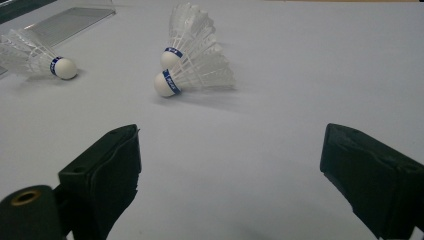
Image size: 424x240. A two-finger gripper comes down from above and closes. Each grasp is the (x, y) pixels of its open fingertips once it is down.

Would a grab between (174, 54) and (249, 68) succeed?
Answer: Yes

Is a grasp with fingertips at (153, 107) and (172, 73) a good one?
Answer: Yes

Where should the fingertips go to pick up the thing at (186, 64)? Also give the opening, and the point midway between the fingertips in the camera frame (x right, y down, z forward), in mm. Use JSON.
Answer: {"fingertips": [[178, 57], [237, 75]], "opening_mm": 76, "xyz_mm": [-6, -55, 220]}

